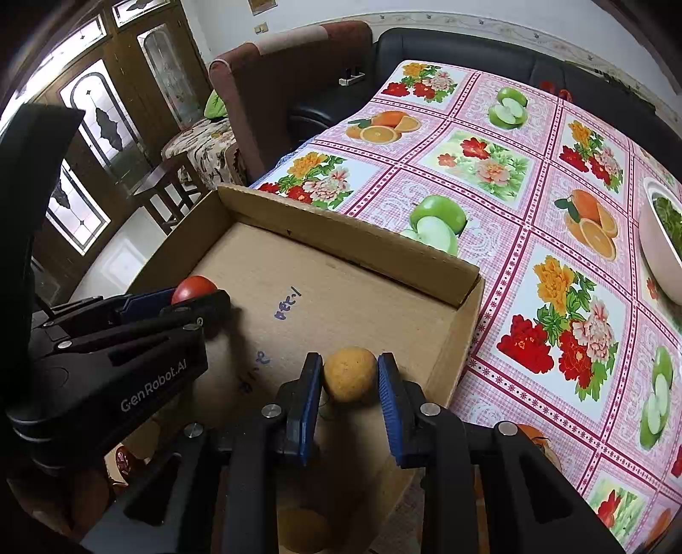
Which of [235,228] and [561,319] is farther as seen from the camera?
[235,228]

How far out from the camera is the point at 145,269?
154 mm

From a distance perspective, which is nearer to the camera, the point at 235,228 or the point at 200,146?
the point at 235,228

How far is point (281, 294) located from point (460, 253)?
0.406ft

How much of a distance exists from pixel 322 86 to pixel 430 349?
4.710ft

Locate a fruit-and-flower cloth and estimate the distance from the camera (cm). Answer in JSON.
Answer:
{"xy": [511, 170], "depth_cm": 20.1}

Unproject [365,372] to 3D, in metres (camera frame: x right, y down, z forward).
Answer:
(0.008, 0.034, 0.109)

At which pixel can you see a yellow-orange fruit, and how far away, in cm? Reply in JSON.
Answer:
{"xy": [349, 372], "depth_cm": 10.9}

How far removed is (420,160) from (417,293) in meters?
0.145

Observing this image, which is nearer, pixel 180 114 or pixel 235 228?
pixel 235 228

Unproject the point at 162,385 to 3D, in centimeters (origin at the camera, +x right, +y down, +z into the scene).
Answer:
(-5.7, 2.8, 6.3)

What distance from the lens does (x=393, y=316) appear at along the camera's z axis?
15.0 cm

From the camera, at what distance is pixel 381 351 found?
0.141 meters

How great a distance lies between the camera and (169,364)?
67mm

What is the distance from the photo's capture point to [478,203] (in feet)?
0.611

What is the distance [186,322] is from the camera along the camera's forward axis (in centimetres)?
9.9

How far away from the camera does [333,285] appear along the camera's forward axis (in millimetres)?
164

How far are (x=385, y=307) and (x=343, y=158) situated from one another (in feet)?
0.552

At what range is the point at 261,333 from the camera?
0.154 metres
